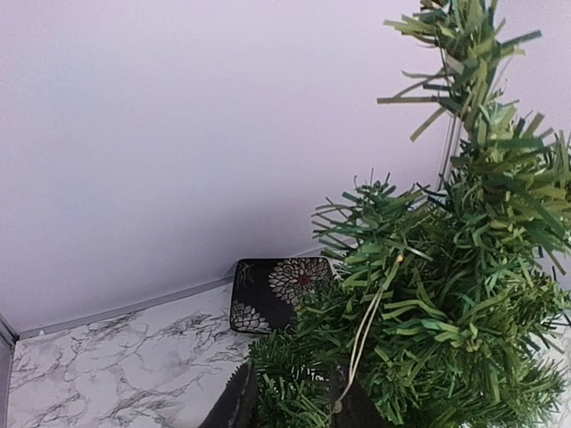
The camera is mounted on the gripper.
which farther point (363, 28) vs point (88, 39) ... Point (363, 28)
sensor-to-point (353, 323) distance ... 10cm
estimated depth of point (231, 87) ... 45cm
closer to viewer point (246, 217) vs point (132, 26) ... Point (132, 26)
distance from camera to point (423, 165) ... 77cm
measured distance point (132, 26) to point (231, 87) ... 19cm
